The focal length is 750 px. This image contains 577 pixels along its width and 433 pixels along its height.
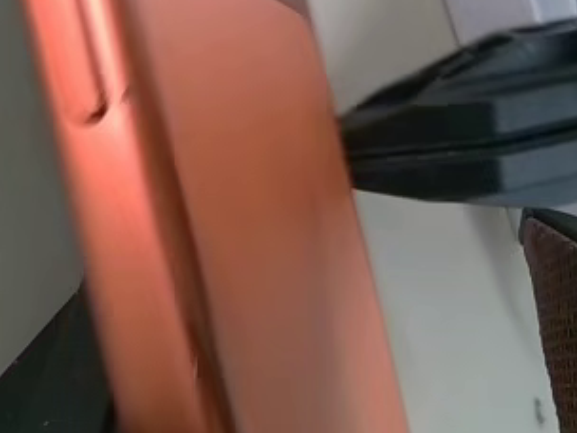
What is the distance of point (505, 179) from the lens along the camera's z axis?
0.406 ft

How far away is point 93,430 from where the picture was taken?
6.6cm

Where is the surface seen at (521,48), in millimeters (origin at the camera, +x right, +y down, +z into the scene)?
(40, -29, 127)

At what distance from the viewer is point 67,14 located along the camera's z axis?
0.188 ft

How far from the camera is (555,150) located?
0.412 ft

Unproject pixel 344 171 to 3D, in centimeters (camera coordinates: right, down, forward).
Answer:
(0.9, -0.8, 12.7)

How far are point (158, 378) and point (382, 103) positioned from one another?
0.082 metres

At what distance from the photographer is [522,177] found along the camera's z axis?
0.125 m

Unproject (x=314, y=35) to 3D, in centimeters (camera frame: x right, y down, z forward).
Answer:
(0.4, -3.2, 13.0)

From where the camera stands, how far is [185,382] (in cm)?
5.8

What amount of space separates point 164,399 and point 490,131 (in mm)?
81

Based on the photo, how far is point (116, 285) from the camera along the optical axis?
57mm

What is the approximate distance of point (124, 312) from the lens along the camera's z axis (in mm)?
58

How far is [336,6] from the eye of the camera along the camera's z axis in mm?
150
